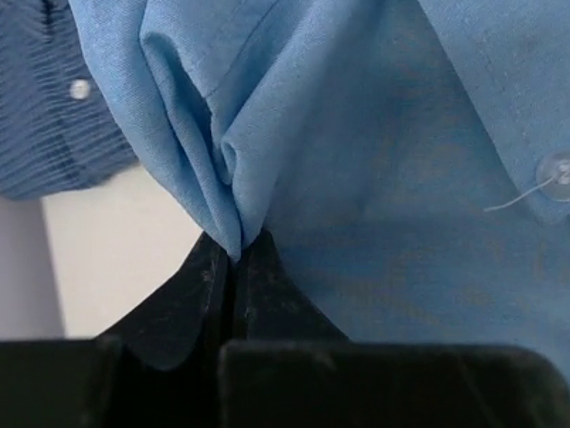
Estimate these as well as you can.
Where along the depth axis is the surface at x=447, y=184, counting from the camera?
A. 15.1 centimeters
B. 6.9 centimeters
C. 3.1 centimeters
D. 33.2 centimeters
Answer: A
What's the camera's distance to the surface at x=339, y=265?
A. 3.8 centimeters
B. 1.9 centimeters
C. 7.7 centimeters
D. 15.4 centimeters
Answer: D
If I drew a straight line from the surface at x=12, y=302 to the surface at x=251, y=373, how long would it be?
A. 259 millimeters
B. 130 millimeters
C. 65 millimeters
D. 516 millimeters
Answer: D
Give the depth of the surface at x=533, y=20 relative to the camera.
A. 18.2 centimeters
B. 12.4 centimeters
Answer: B
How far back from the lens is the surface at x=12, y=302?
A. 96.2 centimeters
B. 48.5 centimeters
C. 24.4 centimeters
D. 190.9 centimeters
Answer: B
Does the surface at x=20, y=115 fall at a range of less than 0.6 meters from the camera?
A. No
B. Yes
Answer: B
